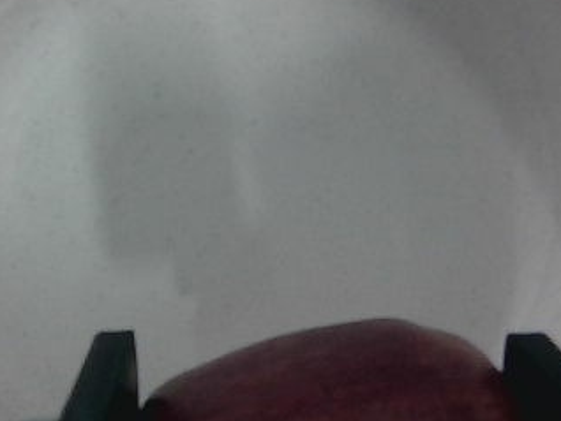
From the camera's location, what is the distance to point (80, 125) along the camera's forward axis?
17.4cm

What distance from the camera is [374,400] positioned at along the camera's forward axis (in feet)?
0.419

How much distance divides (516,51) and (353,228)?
0.052 m

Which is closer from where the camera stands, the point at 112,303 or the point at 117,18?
the point at 117,18

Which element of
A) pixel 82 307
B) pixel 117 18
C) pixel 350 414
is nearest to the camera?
pixel 350 414

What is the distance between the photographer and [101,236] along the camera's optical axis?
183 millimetres

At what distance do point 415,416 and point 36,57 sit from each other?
0.339 feet

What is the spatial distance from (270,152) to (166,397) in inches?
2.52

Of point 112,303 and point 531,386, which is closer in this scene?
point 531,386

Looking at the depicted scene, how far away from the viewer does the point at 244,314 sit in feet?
0.634

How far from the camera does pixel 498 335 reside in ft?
0.650

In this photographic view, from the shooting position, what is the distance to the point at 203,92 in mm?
174

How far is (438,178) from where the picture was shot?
0.185m

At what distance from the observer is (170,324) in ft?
0.631

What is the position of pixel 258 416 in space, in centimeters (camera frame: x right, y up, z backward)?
(-0.3, -3.1, -12.7)

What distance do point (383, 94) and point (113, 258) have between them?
0.070m

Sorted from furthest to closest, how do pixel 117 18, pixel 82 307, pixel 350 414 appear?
pixel 82 307 > pixel 117 18 > pixel 350 414

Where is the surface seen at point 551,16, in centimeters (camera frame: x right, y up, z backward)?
(5.5, 3.9, -16.6)

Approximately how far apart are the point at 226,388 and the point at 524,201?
3.50 inches

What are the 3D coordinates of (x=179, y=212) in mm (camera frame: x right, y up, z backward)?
(-23, 0, -183)

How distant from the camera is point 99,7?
0.166 m

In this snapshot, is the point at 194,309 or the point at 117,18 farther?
the point at 194,309

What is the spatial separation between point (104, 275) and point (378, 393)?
0.265 feet
